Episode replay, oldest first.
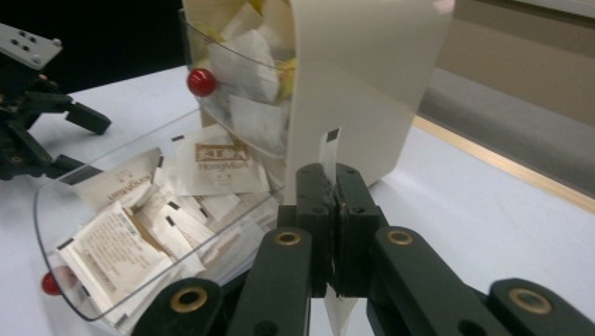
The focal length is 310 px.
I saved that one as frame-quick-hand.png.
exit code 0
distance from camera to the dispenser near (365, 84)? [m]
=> Roughly 0.193 meters.
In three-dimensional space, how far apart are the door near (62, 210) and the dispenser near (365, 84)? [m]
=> About 0.273 meters.
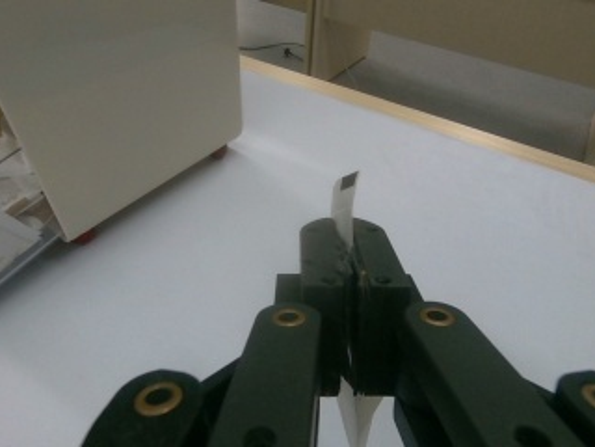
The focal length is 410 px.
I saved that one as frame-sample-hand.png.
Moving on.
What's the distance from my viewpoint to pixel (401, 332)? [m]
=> Close to 0.072 meters.
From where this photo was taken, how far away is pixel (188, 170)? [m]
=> Close to 0.320 meters.
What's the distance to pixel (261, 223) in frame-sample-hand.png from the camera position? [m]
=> Depth: 0.281 meters.
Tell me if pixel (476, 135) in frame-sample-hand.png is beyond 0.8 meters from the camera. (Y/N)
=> N.
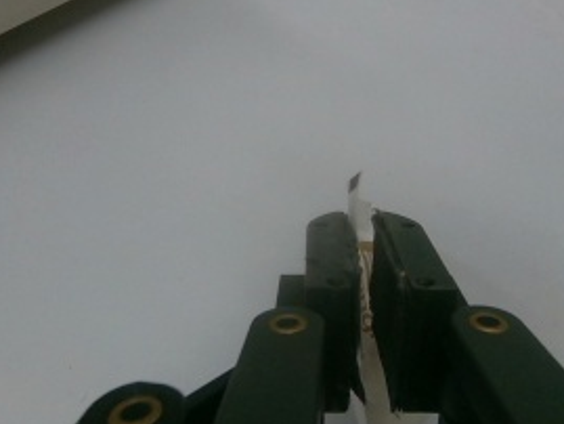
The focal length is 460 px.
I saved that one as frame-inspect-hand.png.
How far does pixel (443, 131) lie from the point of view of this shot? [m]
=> It's about 0.187 meters away.
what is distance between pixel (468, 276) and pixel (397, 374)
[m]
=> Close to 0.083 meters.
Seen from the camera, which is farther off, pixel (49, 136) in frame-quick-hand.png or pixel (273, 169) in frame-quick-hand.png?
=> Pixel (49, 136) in frame-quick-hand.png is further.
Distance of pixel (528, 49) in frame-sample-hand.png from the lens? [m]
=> Roughly 1.266 meters.
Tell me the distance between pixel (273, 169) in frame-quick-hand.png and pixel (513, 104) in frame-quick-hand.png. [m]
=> Looks like 1.961 meters.
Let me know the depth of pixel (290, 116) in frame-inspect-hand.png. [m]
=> Approximately 0.192 meters.
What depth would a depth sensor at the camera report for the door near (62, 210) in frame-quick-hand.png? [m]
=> It's 0.265 meters away.
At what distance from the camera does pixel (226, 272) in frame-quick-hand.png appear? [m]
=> Pixel (226, 272) in frame-quick-hand.png sits about 0.216 meters away.
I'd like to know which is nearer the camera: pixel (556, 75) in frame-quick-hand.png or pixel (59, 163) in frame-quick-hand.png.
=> Pixel (59, 163) in frame-quick-hand.png is closest.
